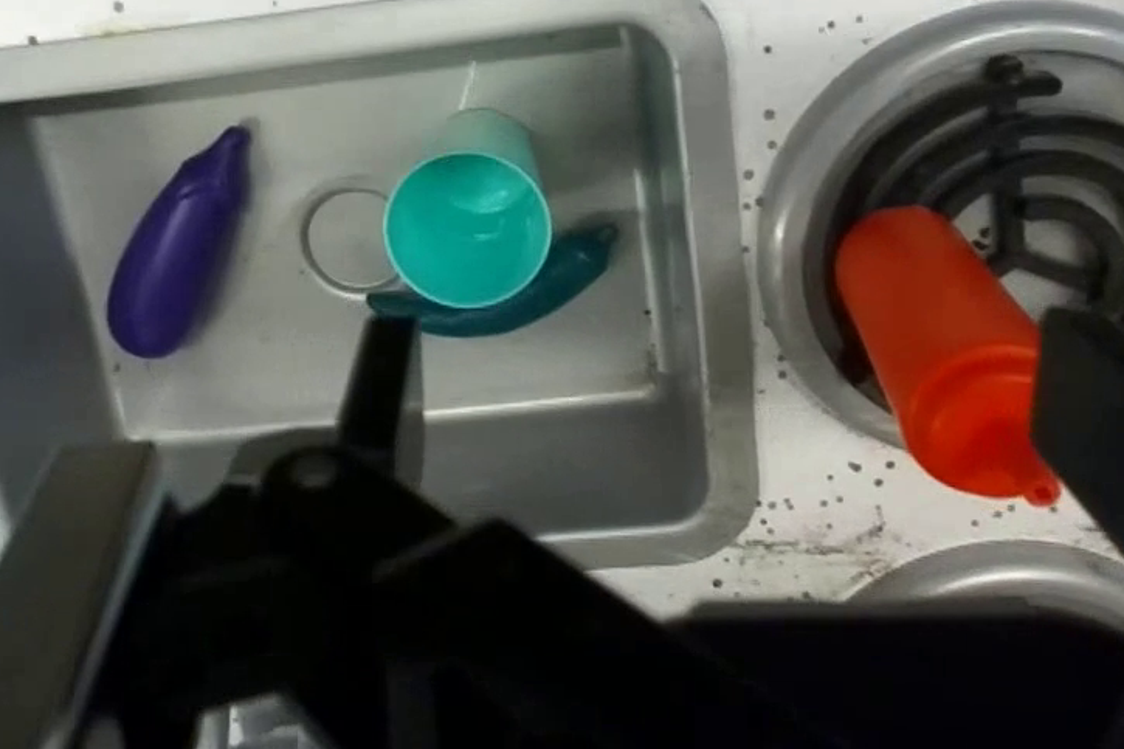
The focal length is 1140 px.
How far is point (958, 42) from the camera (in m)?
0.29
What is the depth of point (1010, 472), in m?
0.22
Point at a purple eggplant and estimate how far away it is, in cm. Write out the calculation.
Location: (169, 262)
Edges: (129, 352), (242, 126)
Apparent span = √((242 − 129)² + (352 − 126)²) = 253 px
Actual span ≈ 8.8 cm
Depth = focal length × actual span ÷ apparent span = 1140 × 8.8 ÷ 253 = 39.7 cm
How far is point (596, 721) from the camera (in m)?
0.08
